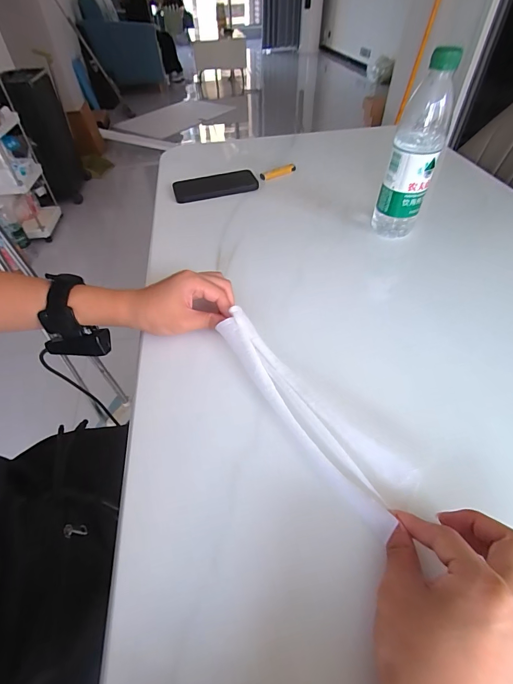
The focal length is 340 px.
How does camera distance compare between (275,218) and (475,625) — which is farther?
(275,218)

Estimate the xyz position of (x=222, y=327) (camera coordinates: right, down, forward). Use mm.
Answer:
(-39, -16, 389)

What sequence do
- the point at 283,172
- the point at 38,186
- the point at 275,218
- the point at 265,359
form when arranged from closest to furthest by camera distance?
the point at 265,359 < the point at 275,218 < the point at 283,172 < the point at 38,186

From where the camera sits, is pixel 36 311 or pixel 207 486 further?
pixel 36 311

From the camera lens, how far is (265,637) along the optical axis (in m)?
0.220

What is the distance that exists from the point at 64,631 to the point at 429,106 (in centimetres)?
71.1

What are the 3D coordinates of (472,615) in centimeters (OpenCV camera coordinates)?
(11.1, 14.1, 17.9)

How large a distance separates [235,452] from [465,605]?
0.188m

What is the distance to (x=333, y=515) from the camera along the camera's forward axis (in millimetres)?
265

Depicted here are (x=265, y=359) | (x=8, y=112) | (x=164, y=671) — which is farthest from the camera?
(x=8, y=112)

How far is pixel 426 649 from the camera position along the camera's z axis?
0.588ft

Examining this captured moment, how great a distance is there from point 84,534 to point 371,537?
33.6 centimetres

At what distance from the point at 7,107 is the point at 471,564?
9.046 ft

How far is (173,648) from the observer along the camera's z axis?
220 mm

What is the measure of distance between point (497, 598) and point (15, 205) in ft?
8.695

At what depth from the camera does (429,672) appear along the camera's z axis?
172mm

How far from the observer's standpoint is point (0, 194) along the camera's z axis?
190.0 centimetres

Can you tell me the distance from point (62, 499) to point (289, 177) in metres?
0.710

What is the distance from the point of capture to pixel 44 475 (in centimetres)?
44.1

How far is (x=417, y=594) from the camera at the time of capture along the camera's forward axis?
20.3 centimetres

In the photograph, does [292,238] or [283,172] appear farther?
[283,172]

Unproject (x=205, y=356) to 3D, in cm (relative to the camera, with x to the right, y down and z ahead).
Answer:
(-5.9, 1.7, 39.3)

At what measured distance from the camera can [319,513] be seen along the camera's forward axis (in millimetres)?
268
